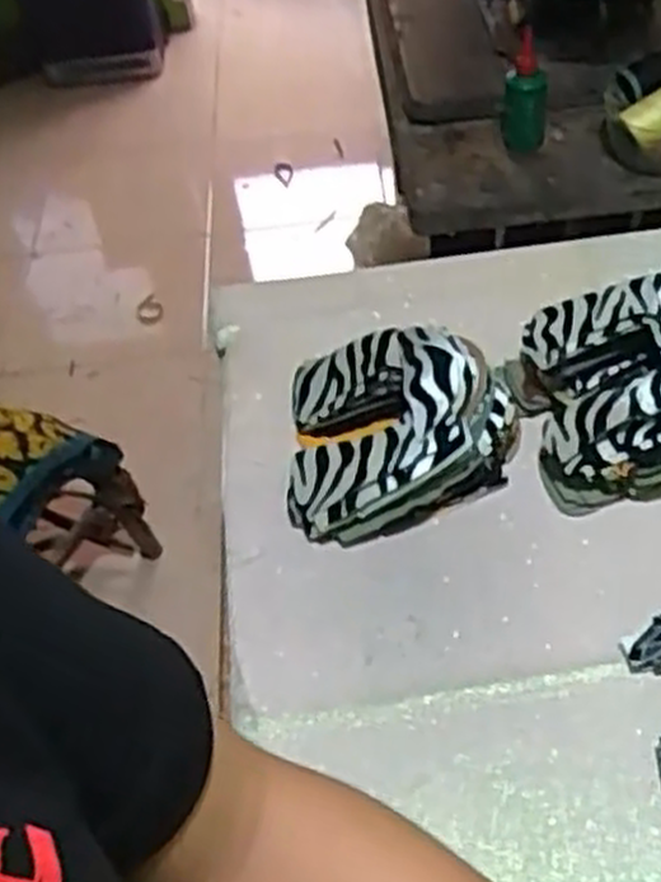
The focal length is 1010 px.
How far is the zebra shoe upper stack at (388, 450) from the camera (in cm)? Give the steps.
Edges: (296, 435), (519, 435)
Real size: about 16.3 cm
Apparent size = 519 - 296 = 223 px
Distance = focal length * real size / apparent size = 1010 * 16.3 / 223 = 73.8 cm
